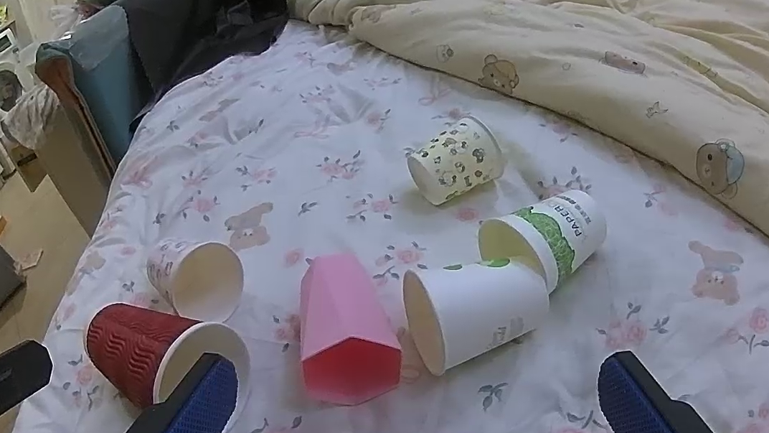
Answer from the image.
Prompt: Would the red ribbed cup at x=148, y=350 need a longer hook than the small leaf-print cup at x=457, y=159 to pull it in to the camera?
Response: No.

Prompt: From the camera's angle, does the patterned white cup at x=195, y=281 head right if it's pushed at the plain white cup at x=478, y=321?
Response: Yes.

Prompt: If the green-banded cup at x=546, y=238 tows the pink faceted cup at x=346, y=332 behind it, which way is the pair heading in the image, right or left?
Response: Right.

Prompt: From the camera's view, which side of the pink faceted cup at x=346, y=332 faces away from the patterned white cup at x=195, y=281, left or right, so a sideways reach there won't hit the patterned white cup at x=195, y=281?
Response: Right.

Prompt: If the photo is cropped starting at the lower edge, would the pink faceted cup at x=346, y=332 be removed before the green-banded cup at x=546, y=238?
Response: Yes.

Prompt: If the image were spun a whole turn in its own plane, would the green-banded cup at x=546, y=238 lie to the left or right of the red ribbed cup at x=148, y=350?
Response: Right.

